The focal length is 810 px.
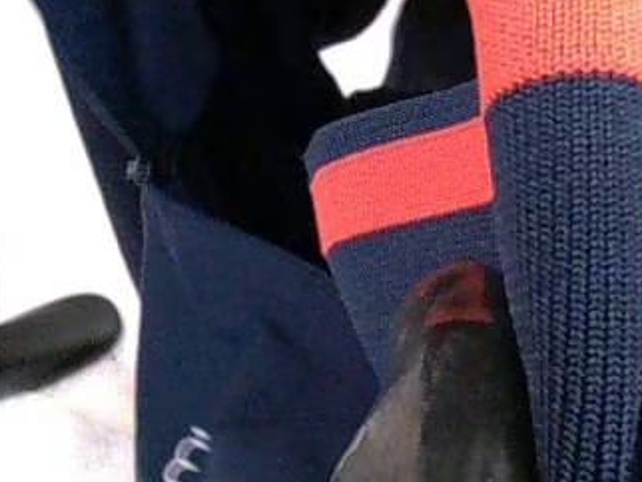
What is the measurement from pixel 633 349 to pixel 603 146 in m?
0.017

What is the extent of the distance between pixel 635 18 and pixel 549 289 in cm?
2.6

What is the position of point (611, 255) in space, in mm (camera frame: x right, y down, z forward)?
(24, 1, 63)

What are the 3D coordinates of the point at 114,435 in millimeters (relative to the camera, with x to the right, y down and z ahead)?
(-170, 163, 707)

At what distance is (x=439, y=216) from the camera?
110 mm

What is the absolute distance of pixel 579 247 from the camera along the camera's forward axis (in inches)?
2.48

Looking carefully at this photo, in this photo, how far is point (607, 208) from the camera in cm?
6.3

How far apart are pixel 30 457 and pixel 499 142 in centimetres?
69.6

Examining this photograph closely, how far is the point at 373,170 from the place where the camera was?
11.5 cm

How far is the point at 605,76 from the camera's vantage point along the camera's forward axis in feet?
0.215

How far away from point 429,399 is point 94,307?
68.1 cm

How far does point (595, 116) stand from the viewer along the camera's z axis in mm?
65

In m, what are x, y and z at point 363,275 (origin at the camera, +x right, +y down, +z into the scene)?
(0.007, 0.005, 0.118)

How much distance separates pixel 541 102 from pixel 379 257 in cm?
5.2

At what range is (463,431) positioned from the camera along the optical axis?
0.198ft

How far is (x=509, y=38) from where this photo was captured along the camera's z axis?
70 mm

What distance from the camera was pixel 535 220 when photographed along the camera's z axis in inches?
2.57

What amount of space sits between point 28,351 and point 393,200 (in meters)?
0.637
